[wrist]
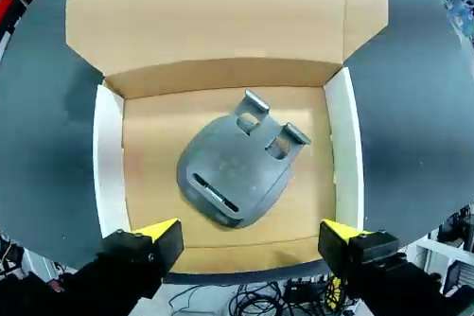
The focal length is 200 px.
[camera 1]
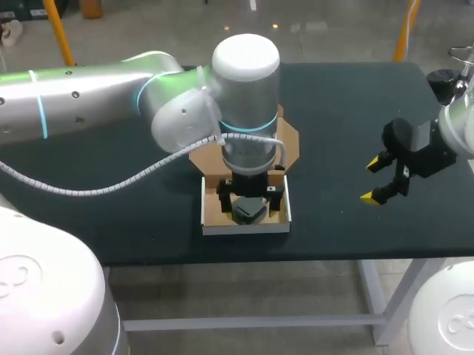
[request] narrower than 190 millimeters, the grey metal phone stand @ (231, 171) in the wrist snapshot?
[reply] yes
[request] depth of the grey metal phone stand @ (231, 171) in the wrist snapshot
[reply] 138 millimeters
